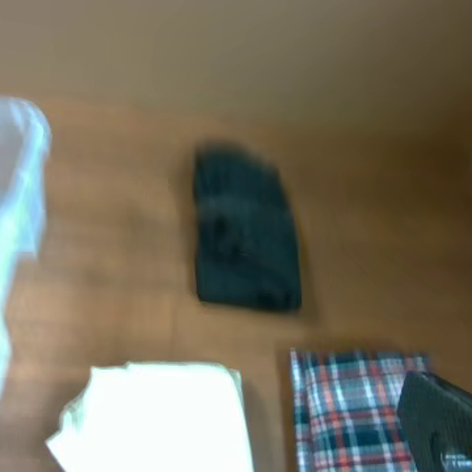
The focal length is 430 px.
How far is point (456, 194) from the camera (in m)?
0.641
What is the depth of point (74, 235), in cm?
48.5
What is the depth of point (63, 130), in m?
0.570
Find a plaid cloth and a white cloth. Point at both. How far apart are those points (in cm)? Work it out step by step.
Plaid cloth: at (345, 384), depth ≈ 39.9 cm
White cloth: at (152, 418), depth ≈ 33.3 cm
Gap in the image plane ≈ 17.3 cm
Depth gap = 39.9 − 33.3 = 6.6 cm
Total distance = √(gap in the image plane² + depth gap²) = √(17.3² + 6.6²) = 18.5 cm
